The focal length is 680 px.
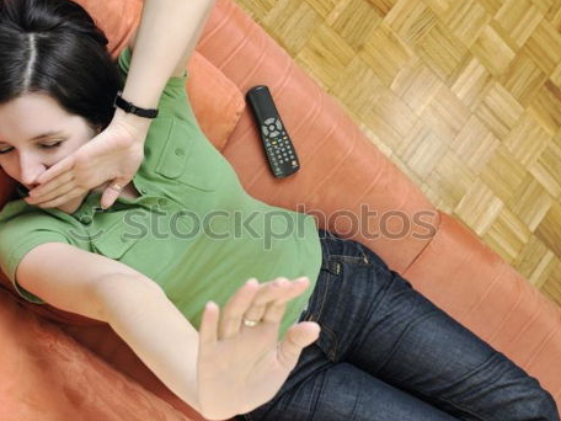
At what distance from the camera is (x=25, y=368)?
3.99 feet

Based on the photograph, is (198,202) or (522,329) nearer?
(198,202)

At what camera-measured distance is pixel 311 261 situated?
58.2 inches

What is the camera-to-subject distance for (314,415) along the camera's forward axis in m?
1.42

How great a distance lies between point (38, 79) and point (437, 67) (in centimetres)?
139

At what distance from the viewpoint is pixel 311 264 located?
1.48m

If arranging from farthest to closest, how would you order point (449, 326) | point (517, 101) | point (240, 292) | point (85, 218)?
point (517, 101) > point (449, 326) > point (85, 218) > point (240, 292)

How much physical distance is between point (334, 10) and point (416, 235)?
0.80 metres

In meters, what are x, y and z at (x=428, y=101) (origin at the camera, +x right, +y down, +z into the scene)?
(0.46, -0.34, 2.16)

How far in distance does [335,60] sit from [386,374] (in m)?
1.01

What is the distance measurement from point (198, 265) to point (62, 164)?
1.14 feet

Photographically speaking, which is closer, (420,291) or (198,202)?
(198,202)

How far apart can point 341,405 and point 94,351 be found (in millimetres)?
546

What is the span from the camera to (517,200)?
87.8 inches

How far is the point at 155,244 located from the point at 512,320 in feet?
3.06

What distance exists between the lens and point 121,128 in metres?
1.23

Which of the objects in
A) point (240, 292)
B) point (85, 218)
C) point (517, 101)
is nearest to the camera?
point (240, 292)

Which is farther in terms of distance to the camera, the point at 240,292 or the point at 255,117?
the point at 255,117

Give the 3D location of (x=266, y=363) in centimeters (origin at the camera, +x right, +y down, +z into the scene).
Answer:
(-2, 20, 89)

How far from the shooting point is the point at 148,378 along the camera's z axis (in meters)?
1.50

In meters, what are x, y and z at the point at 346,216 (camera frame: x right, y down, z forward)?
(0.16, 0.01, 1.68)

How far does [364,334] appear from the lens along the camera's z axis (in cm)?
151

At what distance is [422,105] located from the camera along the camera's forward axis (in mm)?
2156
